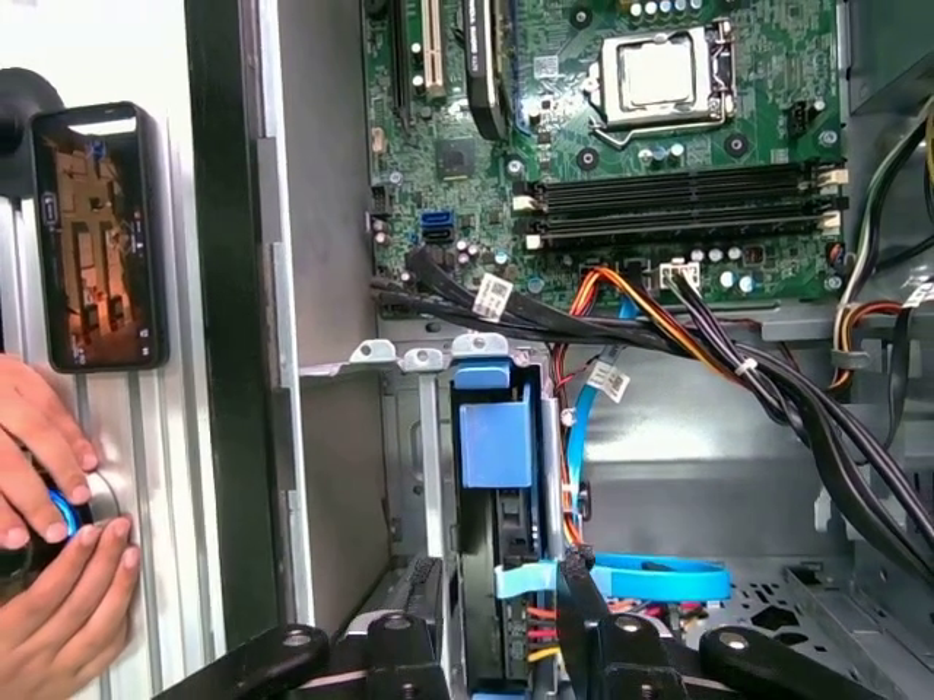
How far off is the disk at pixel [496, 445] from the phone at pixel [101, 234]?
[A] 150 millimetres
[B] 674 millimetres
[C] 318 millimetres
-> C
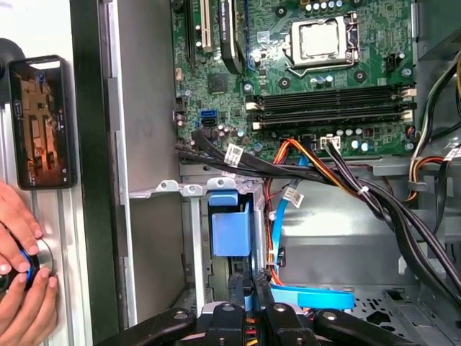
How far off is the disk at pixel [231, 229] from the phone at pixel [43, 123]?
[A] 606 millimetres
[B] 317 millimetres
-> B
